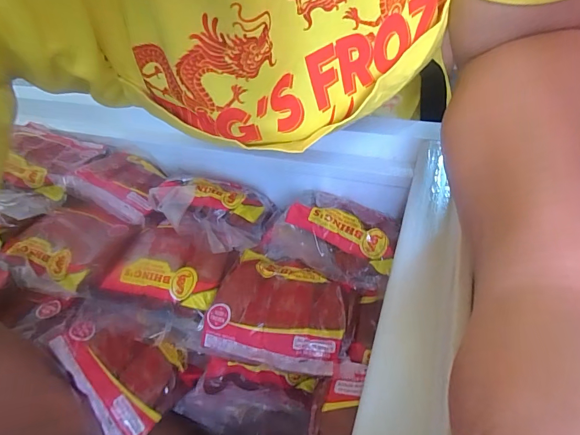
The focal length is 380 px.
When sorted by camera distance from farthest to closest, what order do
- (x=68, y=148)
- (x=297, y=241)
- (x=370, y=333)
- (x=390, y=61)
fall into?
(x=68, y=148)
(x=297, y=241)
(x=370, y=333)
(x=390, y=61)

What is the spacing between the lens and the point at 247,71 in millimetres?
196

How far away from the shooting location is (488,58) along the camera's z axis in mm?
228

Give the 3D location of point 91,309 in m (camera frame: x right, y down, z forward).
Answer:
(-0.188, 0.087, 0.366)

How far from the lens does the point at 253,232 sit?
383mm

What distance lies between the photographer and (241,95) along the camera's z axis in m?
0.209

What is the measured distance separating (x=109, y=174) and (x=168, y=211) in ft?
0.426

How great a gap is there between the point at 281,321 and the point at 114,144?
1.151 ft

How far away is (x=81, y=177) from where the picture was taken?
0.443m

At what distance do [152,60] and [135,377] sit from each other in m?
0.271

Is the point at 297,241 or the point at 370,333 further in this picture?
the point at 297,241

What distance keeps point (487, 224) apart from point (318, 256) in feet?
0.667

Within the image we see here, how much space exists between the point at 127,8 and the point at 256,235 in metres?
0.236

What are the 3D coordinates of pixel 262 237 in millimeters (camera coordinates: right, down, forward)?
(-28, 20, 381)

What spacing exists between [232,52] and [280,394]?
0.290 metres

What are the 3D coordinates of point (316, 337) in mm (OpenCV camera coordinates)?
(21, 95, 300)

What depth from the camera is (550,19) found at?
209mm

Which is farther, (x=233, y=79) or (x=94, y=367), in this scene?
(x=94, y=367)

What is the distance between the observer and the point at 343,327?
308 millimetres

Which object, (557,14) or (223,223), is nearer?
(557,14)

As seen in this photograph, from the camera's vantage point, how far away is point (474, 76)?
235 mm

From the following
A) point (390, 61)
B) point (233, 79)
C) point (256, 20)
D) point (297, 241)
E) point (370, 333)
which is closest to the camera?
point (256, 20)

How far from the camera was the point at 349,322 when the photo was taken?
12.38 inches
